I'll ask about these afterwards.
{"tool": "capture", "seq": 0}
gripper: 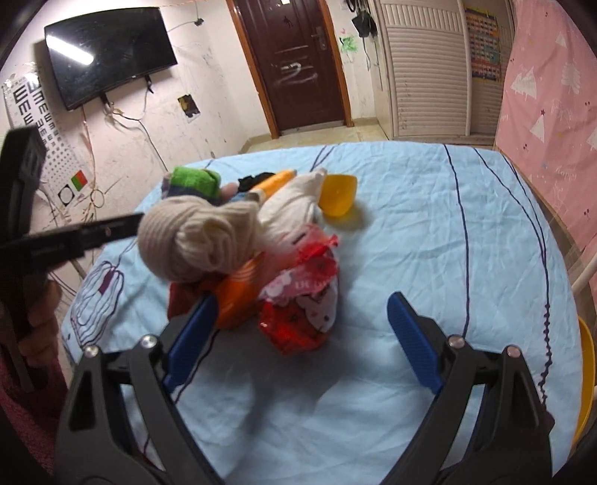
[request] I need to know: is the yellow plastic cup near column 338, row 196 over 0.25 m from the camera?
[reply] nope
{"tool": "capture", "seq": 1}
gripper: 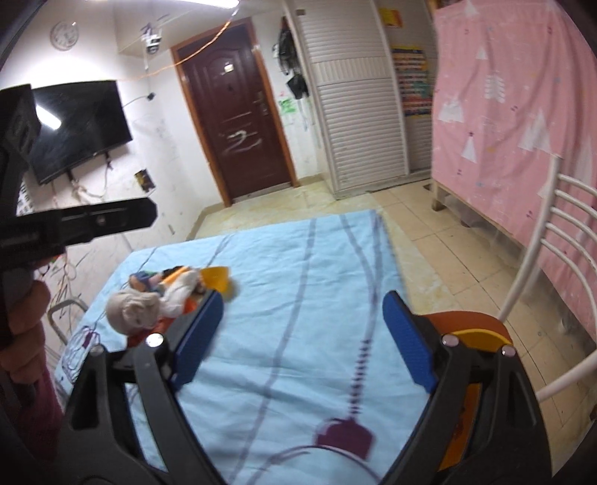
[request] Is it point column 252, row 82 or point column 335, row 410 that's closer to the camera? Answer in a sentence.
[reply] Looking at point column 252, row 82 and point column 335, row 410, what sits nearer the lens is point column 335, row 410.
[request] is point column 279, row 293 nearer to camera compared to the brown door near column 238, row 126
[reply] yep
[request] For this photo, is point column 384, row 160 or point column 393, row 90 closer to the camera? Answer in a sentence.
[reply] For point column 384, row 160 versus point column 393, row 90, closer to the camera is point column 393, row 90.
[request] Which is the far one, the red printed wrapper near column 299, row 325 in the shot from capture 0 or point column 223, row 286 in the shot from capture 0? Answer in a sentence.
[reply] Comparing the red printed wrapper near column 299, row 325 in the shot from capture 0 with point column 223, row 286 in the shot from capture 0, the object at greater depth is point column 223, row 286 in the shot from capture 0.
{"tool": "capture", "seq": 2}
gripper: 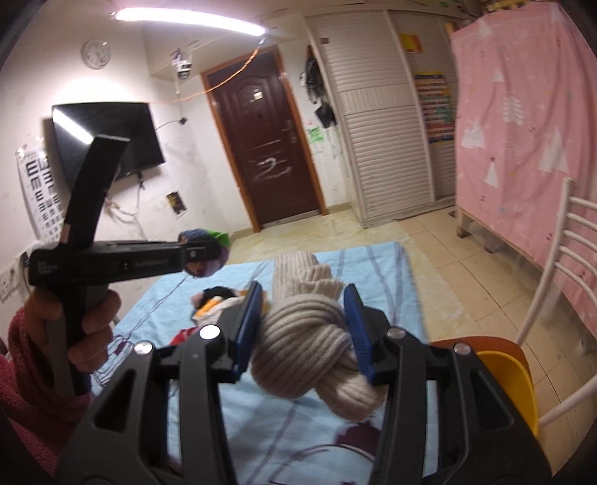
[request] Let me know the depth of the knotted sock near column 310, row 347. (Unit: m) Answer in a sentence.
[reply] The knotted sock near column 310, row 347 is at a depth of 0.089 m.
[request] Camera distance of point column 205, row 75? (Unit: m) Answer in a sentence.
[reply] From where the picture was taken, point column 205, row 75 is about 1.930 m away.
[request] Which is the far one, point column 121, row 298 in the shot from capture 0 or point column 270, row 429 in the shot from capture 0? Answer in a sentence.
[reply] Between point column 121, row 298 in the shot from capture 0 and point column 270, row 429 in the shot from capture 0, the greater distance from the camera belongs to point column 121, row 298 in the shot from capture 0.
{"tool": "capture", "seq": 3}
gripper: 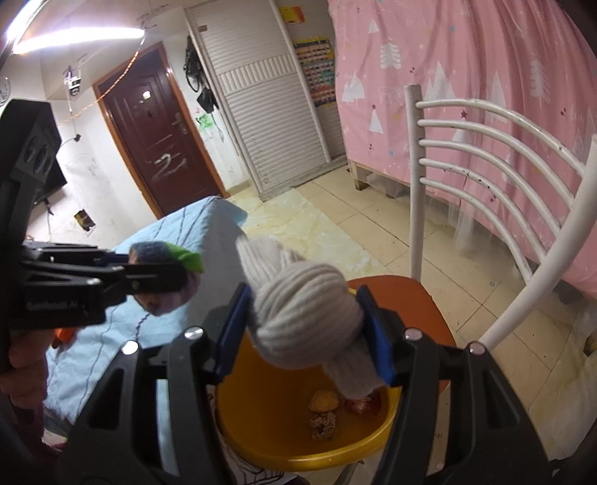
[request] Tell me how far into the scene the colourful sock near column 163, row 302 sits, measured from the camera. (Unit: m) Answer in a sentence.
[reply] The camera sees the colourful sock near column 163, row 302 at a depth of 0.120 m.
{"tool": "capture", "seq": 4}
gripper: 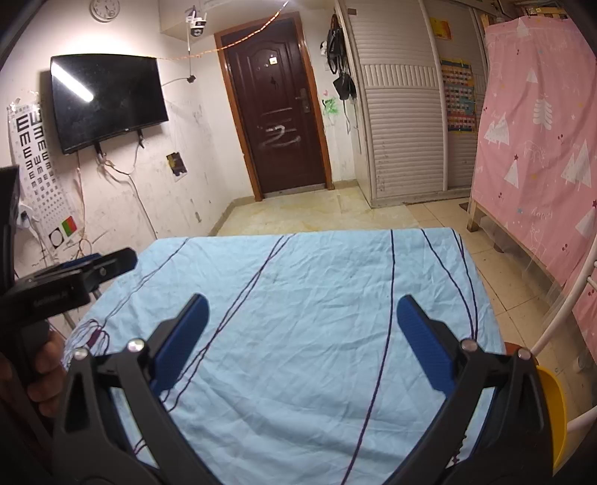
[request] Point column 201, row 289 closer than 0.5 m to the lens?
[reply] yep
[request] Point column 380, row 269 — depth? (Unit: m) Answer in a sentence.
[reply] From the viewpoint of this photo, point column 380, row 269 is 0.254 m away.
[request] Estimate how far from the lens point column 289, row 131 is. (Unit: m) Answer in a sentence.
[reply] Point column 289, row 131 appears at a camera distance of 2.242 m.
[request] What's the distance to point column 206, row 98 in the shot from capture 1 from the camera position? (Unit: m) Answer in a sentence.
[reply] The distance from the camera to point column 206, row 98 in the shot from capture 1 comes out to 1.973 m.
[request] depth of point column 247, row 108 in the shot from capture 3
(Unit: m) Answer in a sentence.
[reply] Point column 247, row 108 in the shot from capture 3 is at a depth of 1.656 m.
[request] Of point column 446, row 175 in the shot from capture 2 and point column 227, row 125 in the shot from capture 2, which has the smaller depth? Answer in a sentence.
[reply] Weighing point column 446, row 175 in the shot from capture 2 against point column 227, row 125 in the shot from capture 2 for camera distance, the nearer is point column 446, row 175 in the shot from capture 2.
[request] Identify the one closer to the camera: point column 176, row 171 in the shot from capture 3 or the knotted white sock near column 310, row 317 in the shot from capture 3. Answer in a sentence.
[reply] Depth-wise, of point column 176, row 171 in the shot from capture 3 and the knotted white sock near column 310, row 317 in the shot from capture 3, the nearer is the knotted white sock near column 310, row 317 in the shot from capture 3.
